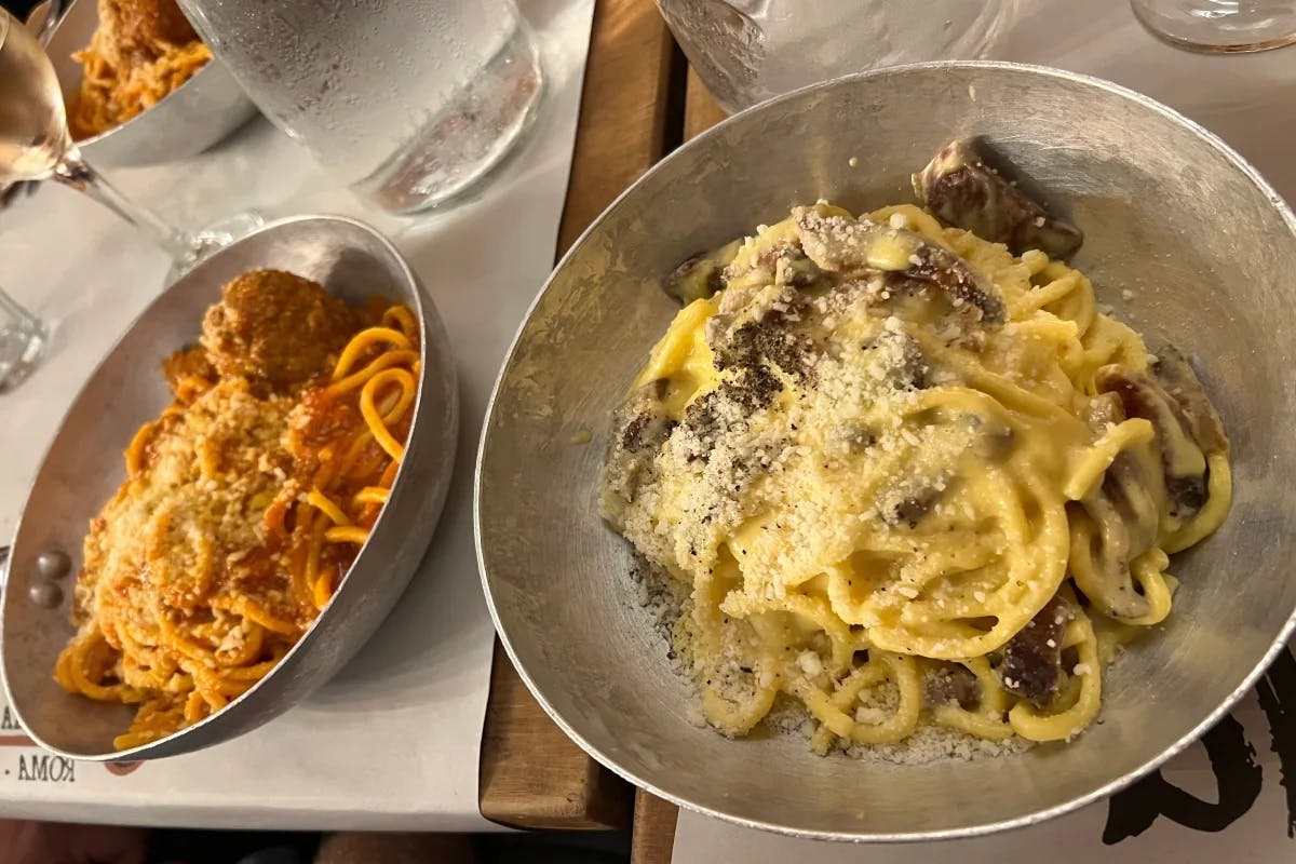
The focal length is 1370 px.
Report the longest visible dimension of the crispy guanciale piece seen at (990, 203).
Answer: 4.0 centimeters.
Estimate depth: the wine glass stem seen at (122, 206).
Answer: 46.7 centimeters.
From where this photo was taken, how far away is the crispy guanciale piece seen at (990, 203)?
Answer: 31.6 centimeters.
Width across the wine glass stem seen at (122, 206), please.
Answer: 0.7 centimeters.
